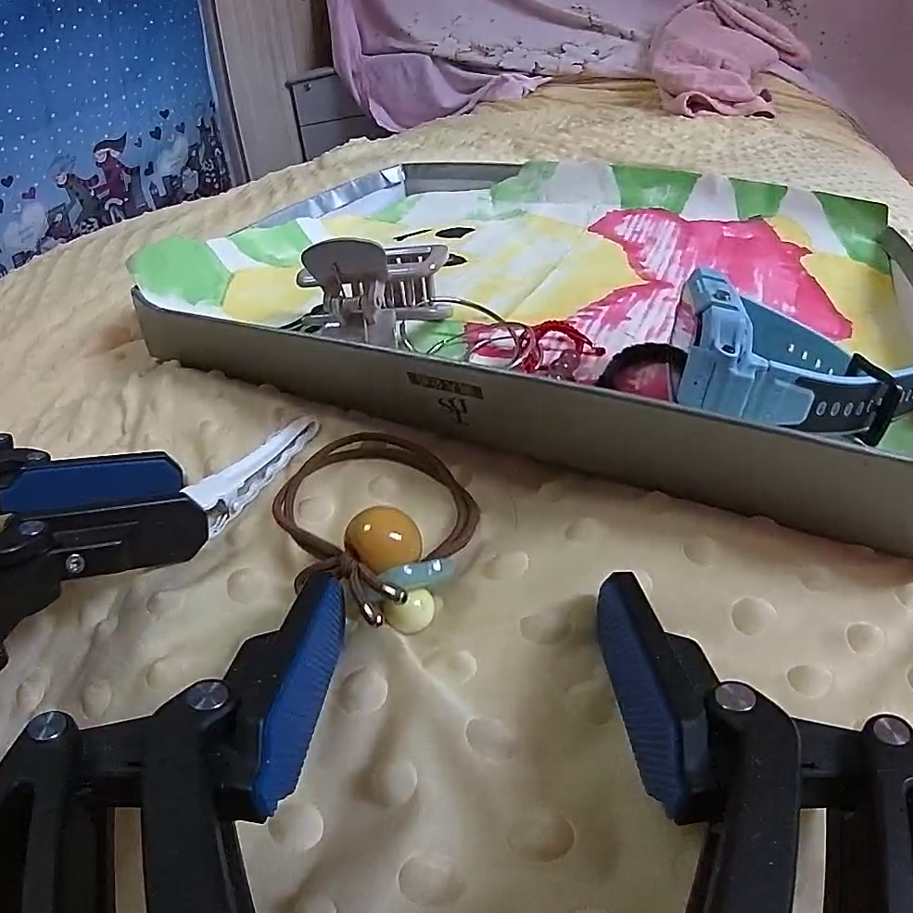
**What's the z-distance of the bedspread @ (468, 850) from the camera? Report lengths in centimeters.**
8.0

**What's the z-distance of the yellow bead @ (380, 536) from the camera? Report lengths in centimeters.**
12.6

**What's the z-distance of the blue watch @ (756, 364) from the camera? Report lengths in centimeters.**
13.9

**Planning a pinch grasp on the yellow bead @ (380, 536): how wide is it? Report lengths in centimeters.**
1.7

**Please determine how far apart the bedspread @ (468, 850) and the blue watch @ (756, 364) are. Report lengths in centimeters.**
13.4

